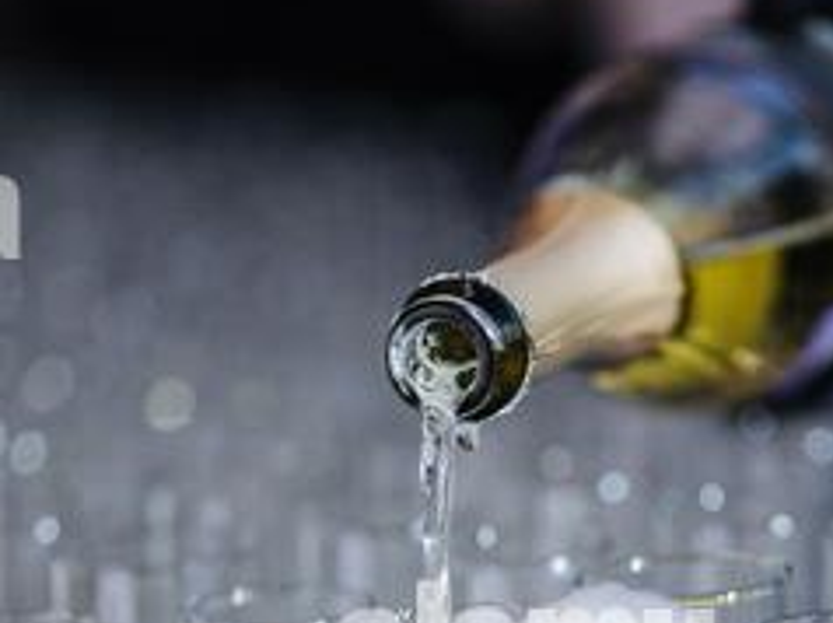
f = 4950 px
In the real scene, the surface at x=761, y=103 and the champagne bottle seen at x=691, y=225 are separated by 5 centimeters, point to point.
The camera sees the champagne bottle seen at x=691, y=225 at a depth of 128 centimeters.
Going straight from the surface at x=771, y=372 to the bottle neck seen at x=544, y=299 covers 20 centimeters.
